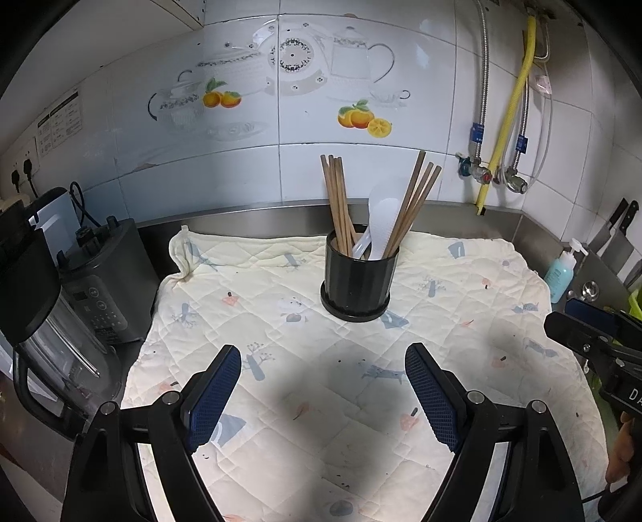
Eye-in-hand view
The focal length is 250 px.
<question>What's the distance to the spot at pixel (223,440) from the camera position, in cm? Round it. Tell me briefly.</question>
<answer>Estimated at 22 cm.</answer>
<question>The spot at pixel (467,119) and the spot at pixel (416,439): which of them is farther from the lens? Tell me briefly.</question>
<answer>I think the spot at pixel (467,119).</answer>
<question>Is distance camera to the spot at pixel (501,336) smaller than 60 cm?</question>
<answer>Yes.</answer>
<question>How far is the spot at pixel (467,119) located from the spot at pixel (501,336), in cm? Round it. Tell me briefly.</question>
<answer>roughly 43 cm</answer>
<question>The spot at pixel (427,252) is further than the spot at pixel (250,161) by how much, in cm? Round it. Tell me briefly.</question>
<answer>That's about 10 cm.</answer>
